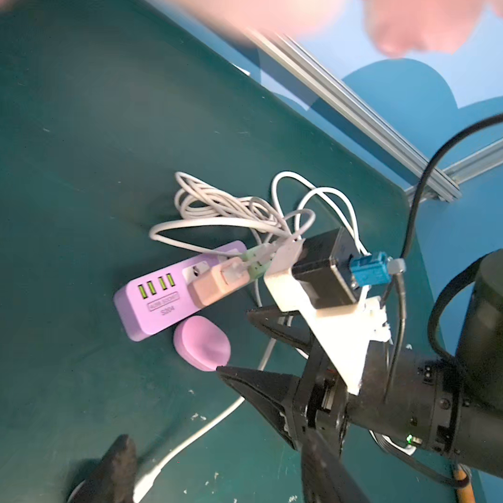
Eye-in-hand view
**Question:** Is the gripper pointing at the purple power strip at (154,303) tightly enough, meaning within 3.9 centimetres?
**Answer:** no

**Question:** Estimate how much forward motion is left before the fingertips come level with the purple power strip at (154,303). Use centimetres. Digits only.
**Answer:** 17.1

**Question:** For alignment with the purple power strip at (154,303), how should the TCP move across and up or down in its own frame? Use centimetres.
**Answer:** left: 5.7, down: 7.1

